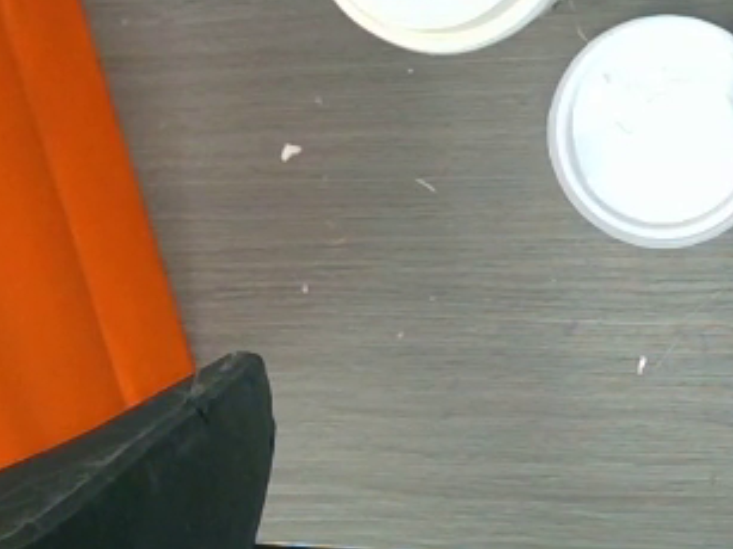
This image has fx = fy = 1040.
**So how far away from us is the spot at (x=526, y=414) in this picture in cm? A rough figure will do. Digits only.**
47

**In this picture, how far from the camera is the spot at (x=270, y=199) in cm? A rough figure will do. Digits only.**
49

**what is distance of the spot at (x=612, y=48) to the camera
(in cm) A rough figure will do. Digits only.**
40

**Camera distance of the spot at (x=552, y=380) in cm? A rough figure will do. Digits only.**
46

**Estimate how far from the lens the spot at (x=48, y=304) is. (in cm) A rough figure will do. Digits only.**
44

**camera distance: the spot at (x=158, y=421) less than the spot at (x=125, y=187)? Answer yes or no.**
Yes

